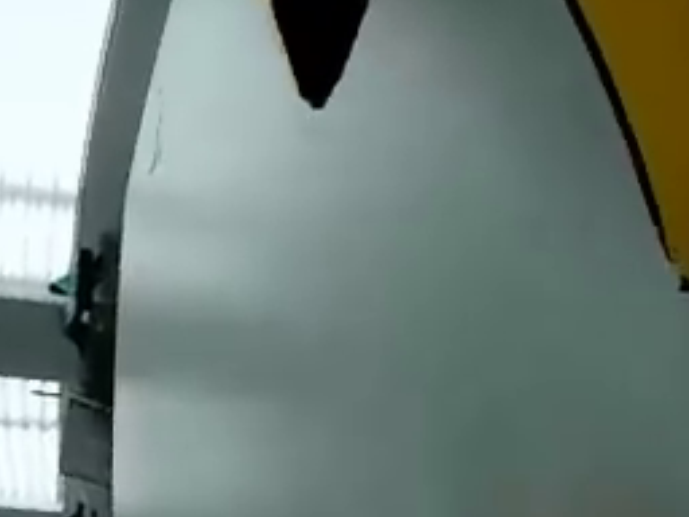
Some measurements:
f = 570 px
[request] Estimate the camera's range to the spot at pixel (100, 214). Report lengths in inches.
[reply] About 94.6 in
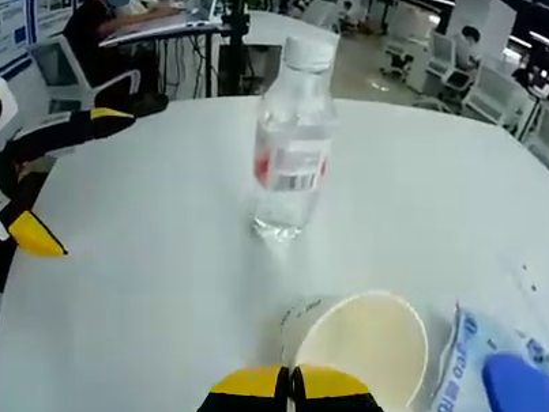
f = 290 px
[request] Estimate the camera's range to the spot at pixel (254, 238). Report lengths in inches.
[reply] About 10.8 in
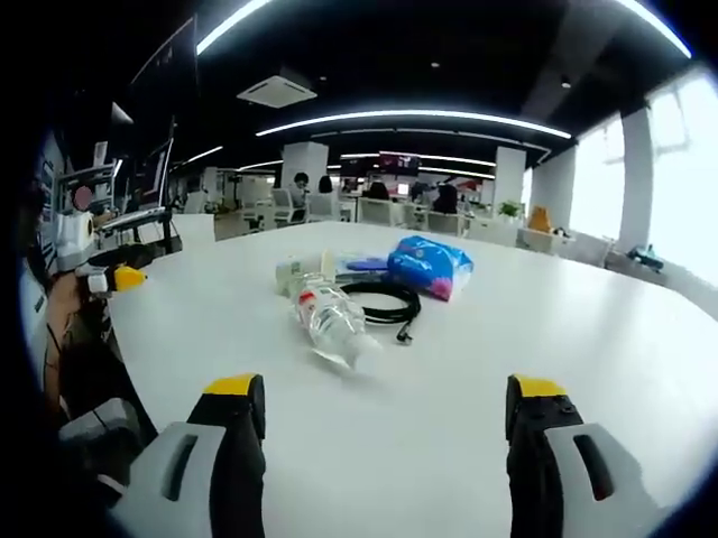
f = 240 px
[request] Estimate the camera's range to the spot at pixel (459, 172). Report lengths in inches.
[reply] About 216.2 in
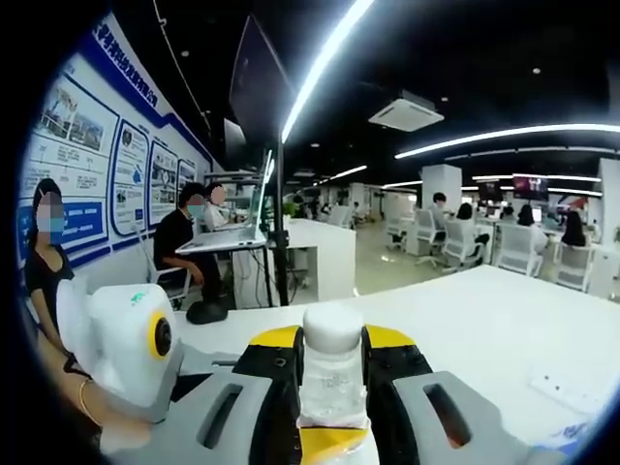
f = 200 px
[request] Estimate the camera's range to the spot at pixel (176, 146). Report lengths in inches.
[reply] About 95.1 in
